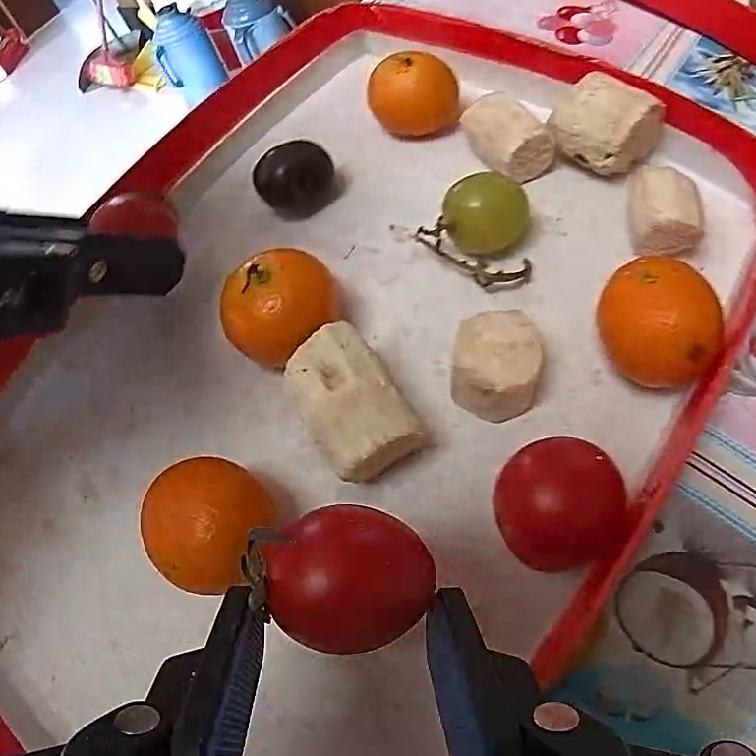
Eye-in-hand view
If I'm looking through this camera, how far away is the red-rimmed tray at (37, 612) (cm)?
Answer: The camera is 17.5 centimeters from the red-rimmed tray at (37, 612).
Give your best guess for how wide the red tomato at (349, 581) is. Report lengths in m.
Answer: Something like 0.033 meters.
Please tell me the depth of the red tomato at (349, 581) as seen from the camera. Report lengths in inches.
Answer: The camera is 4.2 inches from the red tomato at (349, 581).
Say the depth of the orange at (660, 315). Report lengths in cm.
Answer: I'd say 13.6 centimeters.
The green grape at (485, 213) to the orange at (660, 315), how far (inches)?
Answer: roughly 2.4 inches
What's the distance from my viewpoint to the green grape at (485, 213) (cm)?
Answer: That's 16.8 centimeters.
